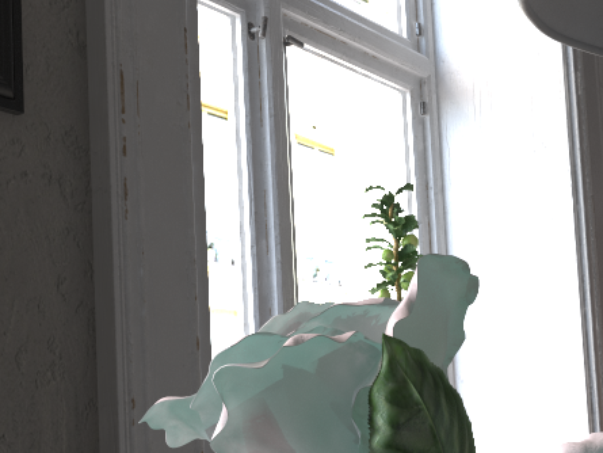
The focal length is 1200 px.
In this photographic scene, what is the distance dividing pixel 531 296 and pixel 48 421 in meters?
1.67

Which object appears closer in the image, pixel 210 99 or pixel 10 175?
pixel 10 175

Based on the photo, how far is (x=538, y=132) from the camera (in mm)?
2995

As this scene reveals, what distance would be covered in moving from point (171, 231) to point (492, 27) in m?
1.64

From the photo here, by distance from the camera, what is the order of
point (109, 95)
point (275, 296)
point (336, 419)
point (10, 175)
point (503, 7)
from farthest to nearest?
point (503, 7) > point (275, 296) > point (109, 95) > point (10, 175) > point (336, 419)

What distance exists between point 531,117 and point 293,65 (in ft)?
19.9

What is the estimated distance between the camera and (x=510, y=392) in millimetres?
2943

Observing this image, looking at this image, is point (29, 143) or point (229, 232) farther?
point (229, 232)

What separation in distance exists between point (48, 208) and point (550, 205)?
1.65 metres

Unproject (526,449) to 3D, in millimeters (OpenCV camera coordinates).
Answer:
(549, 548, 2892)

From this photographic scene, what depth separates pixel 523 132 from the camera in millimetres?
3021

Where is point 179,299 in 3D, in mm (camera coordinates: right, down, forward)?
(-165, 101, 1700)

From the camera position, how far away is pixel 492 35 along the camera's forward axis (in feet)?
10.2

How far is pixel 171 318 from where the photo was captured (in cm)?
168

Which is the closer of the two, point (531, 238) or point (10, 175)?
point (10, 175)

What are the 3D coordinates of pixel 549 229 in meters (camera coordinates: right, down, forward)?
(0.61, 0.00, 2.94)

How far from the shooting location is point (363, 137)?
960 centimetres

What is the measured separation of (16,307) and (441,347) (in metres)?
1.23

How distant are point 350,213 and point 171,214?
7577 millimetres

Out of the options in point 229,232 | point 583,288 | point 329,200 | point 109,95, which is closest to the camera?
point 109,95

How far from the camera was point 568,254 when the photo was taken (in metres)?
2.90

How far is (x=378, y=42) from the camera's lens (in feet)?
9.84

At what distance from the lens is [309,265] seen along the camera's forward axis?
345 inches
